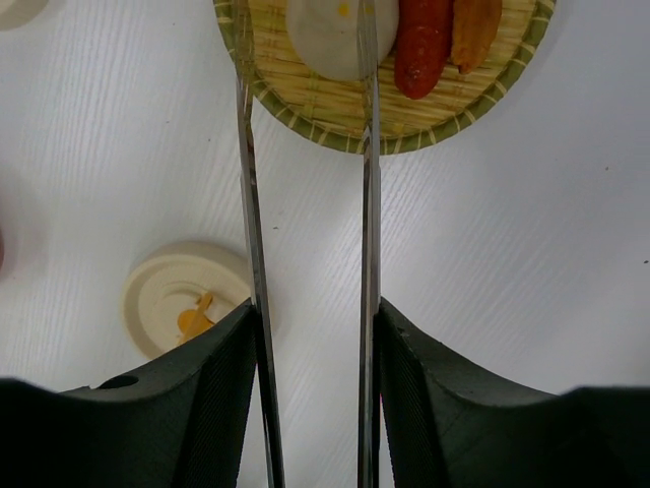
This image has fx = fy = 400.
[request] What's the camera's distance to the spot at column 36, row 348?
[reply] ~344 millimetres
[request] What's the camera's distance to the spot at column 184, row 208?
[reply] ~281 millimetres
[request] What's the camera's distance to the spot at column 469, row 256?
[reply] ~278 millimetres
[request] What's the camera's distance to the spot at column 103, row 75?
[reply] ~250 millimetres
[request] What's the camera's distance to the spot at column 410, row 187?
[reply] ~262 millimetres
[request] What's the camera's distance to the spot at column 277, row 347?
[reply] ~322 millimetres
